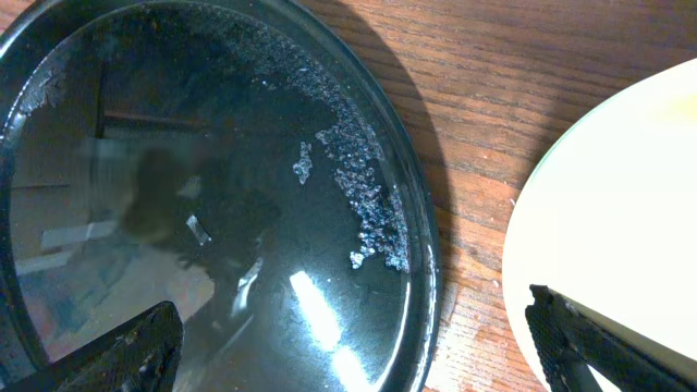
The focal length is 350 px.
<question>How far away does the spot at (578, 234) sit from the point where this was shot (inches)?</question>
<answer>6.8 in.</answer>
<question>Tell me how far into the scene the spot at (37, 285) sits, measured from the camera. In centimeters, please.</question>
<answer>27.5 cm.</answer>
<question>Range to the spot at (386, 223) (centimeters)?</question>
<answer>20.0 cm.</answer>
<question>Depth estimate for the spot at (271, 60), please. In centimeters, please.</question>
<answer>20.7 cm.</answer>
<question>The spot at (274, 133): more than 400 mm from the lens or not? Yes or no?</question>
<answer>No.</answer>
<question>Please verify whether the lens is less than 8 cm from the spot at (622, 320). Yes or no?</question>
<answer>No.</answer>
